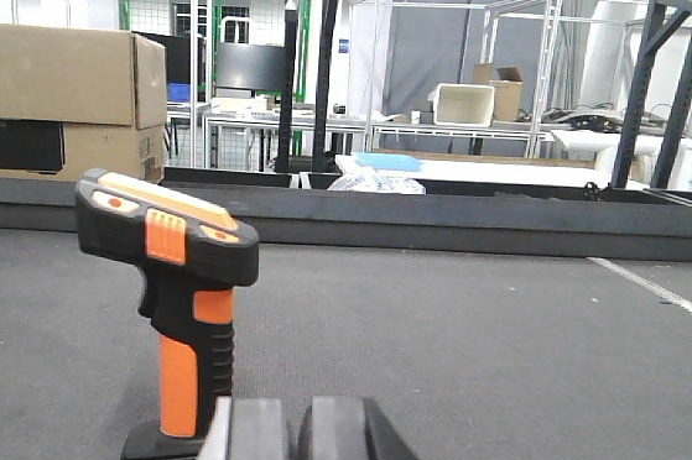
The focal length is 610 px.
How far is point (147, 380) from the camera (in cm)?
51.1
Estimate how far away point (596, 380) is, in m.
0.557
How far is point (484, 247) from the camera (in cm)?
96.8
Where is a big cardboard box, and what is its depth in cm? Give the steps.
Location: (66, 99)
Opposite edges: (26, 177), (35, 28)
Apparent size = sqrt((35 - 26)**2 + (177 - 28)**2) = 149 px
Physical size ~ 22.0 cm
Distance = focal length * physical size / apparent size = 610 * 22.0 / 149 = 90.1 cm
